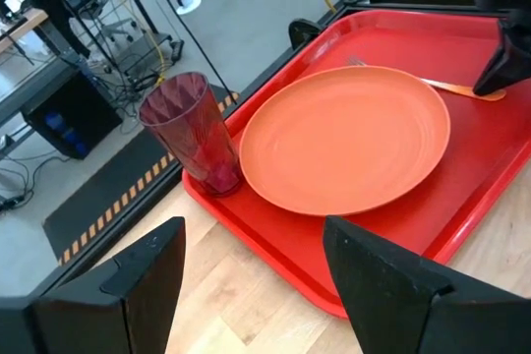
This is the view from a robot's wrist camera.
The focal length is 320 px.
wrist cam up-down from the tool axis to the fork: Up 3 cm.
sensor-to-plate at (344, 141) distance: 42 cm.
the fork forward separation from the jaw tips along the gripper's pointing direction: 32 cm.
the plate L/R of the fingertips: Right.
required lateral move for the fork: Right.
